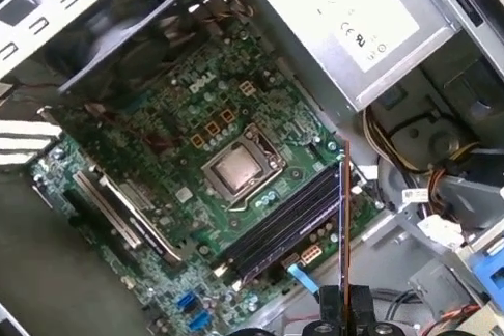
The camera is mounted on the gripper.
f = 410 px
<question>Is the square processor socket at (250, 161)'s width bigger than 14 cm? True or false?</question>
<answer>false</answer>
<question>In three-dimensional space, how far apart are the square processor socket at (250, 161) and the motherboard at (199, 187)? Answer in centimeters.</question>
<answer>5.5</answer>
